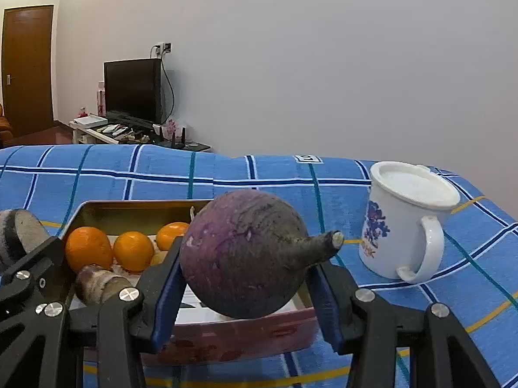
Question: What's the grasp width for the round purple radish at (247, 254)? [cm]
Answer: 4.5 cm

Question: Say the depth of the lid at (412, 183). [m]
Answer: 0.230 m

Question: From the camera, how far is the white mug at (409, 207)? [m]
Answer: 0.194 m

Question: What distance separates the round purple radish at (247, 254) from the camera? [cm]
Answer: 8.1 cm

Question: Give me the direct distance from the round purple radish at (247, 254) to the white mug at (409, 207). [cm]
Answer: 17.8 cm

